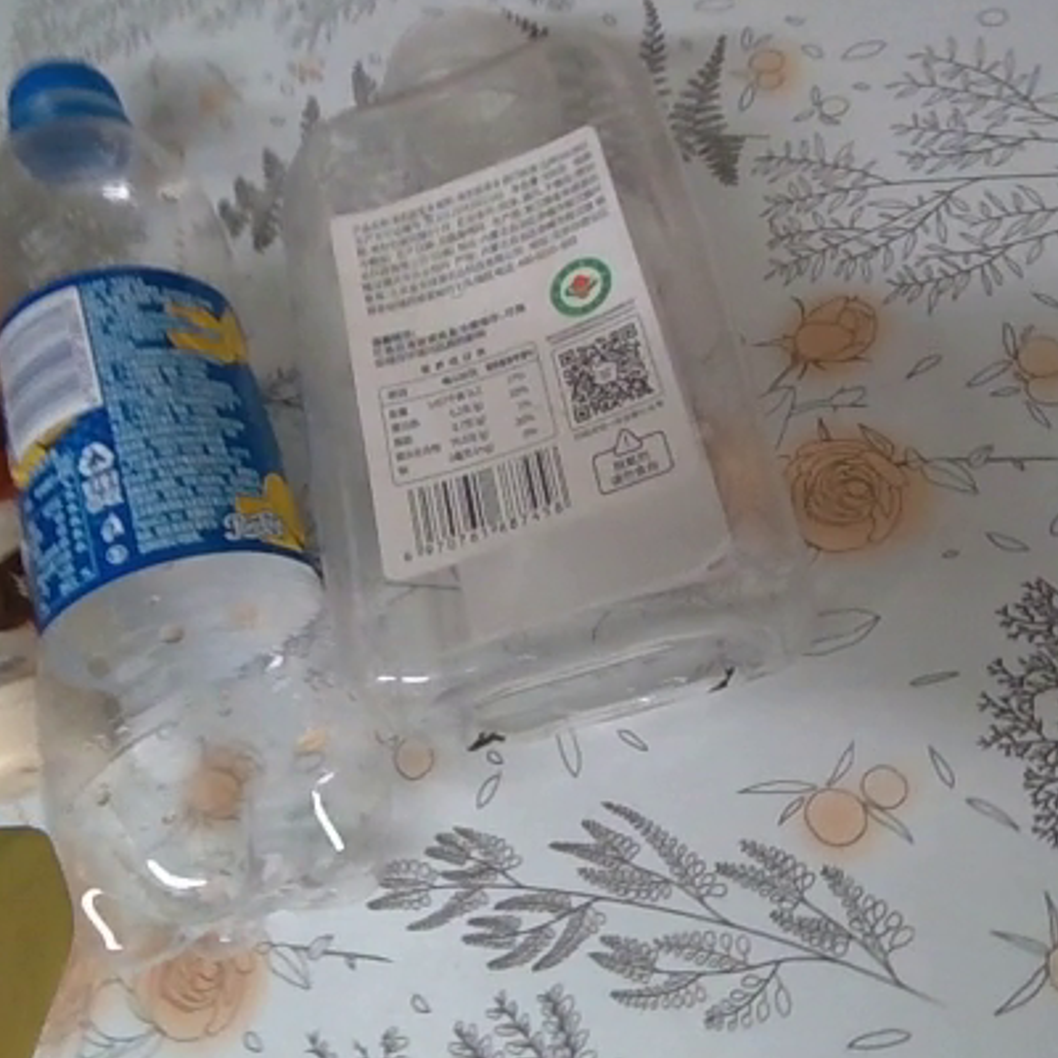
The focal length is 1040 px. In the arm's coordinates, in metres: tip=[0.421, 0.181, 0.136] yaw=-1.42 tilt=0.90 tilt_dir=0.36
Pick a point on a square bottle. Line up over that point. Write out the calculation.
Square bottle: pixel (519, 371)
Where the gripper would land: (737, 912)
Gap right in the picture ~ -0.026 m
Gap up in the picture ~ 0.093 m
Picture right, in the arm's axes = (cos(yaw), sin(yaw)) = (cos(-1.42), sin(-1.42)) = (0.150, -0.989)
Picture up, in the arm's axes = (-sin(yaw), cos(yaw)) = (0.989, 0.150)
Move = gap right * picture right + gap up * picture up = -0.026 * (0.150, -0.989) + 0.093 * (0.989, 0.150) = (0.088, 0.040) m
Target = tip + move = (0.421, 0.181) + (0.088, 0.040) = (0.509, 0.221) m
Distance to move = sqrt(0.088**2 + 0.040**2) = 0.097 m
Lined up to begin with (within 0.02 m)? 0.097 >= 0.02, so no
